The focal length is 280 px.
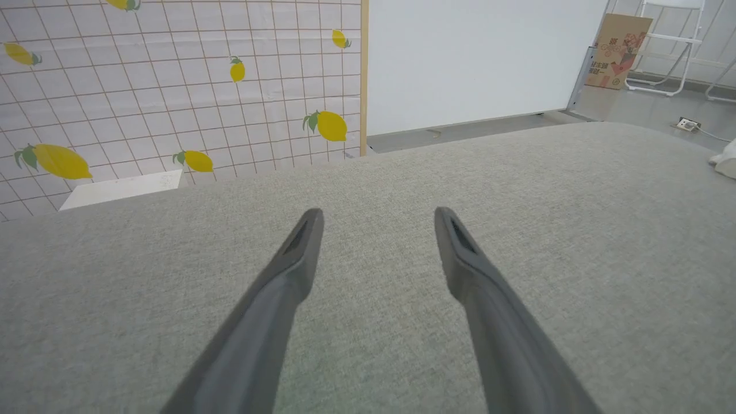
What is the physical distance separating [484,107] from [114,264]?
4.168ft

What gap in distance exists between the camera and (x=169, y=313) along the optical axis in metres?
0.130

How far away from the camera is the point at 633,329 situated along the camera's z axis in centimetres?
12.7

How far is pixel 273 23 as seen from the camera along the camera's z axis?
591 mm

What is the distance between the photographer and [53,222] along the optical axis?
19.1 centimetres

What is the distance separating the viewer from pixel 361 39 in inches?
26.55

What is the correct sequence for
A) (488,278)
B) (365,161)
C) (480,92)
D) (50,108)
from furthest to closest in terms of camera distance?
(480,92)
(50,108)
(365,161)
(488,278)

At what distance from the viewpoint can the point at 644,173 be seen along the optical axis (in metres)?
0.262

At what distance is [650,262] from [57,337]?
1.036 feet

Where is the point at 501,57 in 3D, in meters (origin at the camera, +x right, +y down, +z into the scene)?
(0.519, -0.535, 1.064)

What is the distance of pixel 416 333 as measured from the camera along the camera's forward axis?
125 mm

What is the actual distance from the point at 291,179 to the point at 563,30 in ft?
4.624

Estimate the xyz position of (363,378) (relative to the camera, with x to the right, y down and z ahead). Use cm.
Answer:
(-0.1, 7.1, 10.9)

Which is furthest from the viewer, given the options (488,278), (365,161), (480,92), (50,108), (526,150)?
(480,92)

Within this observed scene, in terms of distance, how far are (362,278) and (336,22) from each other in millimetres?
659

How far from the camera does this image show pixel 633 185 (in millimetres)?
241

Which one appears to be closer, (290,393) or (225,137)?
(290,393)

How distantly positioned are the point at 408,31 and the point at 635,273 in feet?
2.985

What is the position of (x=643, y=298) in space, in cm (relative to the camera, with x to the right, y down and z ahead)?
(14.7, 5.4, 14.1)

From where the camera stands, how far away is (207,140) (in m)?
0.666

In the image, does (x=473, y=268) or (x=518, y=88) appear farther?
(x=518, y=88)

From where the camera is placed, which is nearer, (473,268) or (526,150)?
(473,268)

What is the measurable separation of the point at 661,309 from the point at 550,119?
1.528 meters
